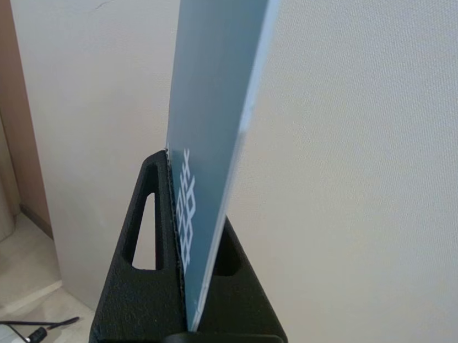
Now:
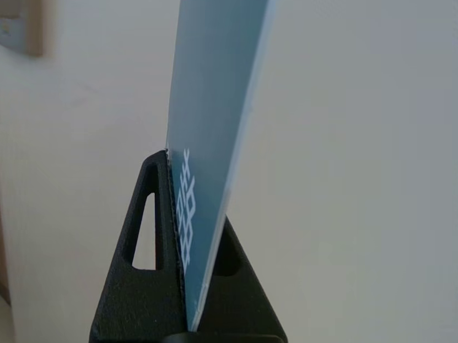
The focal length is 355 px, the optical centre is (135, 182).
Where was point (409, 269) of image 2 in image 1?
[406, 114]
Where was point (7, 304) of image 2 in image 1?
[48, 236]
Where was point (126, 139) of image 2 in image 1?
[148, 35]
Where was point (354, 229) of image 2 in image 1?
[357, 85]
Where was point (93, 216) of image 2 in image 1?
[122, 119]
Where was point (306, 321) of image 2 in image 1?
[317, 182]
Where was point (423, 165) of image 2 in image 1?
[418, 8]
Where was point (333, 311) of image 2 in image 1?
[340, 168]
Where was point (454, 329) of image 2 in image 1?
[444, 162]
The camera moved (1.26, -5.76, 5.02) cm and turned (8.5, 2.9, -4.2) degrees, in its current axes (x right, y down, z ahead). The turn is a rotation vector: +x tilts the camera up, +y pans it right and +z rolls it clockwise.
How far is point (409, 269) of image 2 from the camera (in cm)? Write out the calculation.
Match in image 1: (406, 114)
Lens distortion: too large to triangulate
Depth by eye ≈ 24.3 cm
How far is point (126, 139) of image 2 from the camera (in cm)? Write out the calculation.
Match in image 1: (148, 35)
Lens distortion: small
Corrected for the turn = (148, 35) rotated by (-8.5, -2.9, 4.2) degrees = (138, 94)
Disparity in y = 94 - 139 = -45 px
Pixels from centre = 94 - 182 = -88 px
Depth = (focal length × move down - pixels from centre × move ahead) / disparity = (355 × (-5.76) - (-88) × 5.02) / (-45) = (-2044.8 - (-441.76)) / (-45) = -1603.04 / (-45) = 35.6 cm
